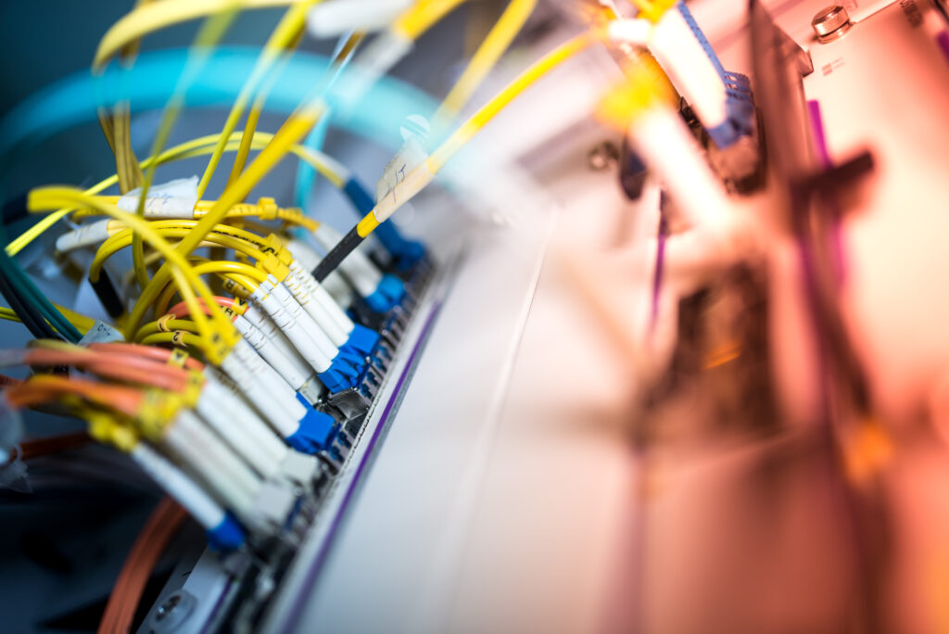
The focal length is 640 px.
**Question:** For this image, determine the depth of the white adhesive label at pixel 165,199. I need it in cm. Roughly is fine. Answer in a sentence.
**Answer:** I'd estimate 25 centimetres.

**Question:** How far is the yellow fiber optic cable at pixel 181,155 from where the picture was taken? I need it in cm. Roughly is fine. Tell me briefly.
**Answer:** 28 centimetres or so.

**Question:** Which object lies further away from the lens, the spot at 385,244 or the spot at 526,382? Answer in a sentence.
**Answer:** The spot at 385,244 is further away.

